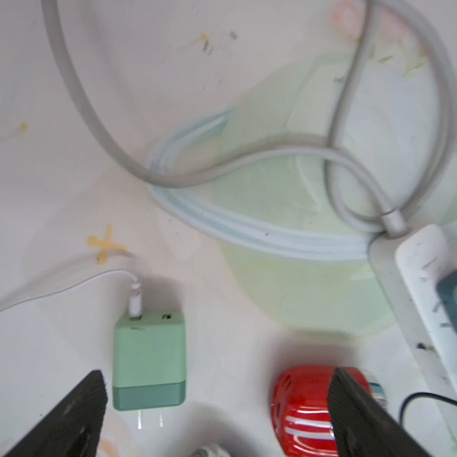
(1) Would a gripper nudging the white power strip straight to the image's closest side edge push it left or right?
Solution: right
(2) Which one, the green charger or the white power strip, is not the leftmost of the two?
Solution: the white power strip
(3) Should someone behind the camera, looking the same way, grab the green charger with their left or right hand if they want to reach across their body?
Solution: right
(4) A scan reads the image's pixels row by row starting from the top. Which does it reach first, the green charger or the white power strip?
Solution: the white power strip
